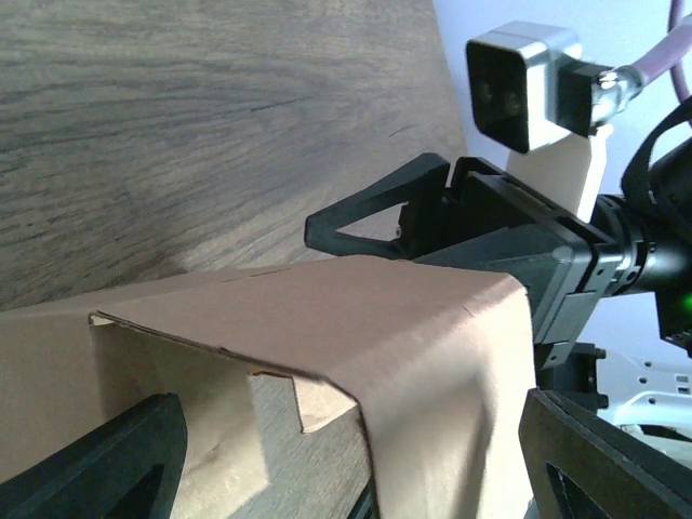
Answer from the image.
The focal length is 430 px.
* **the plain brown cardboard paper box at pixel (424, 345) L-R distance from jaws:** 0.5 in right
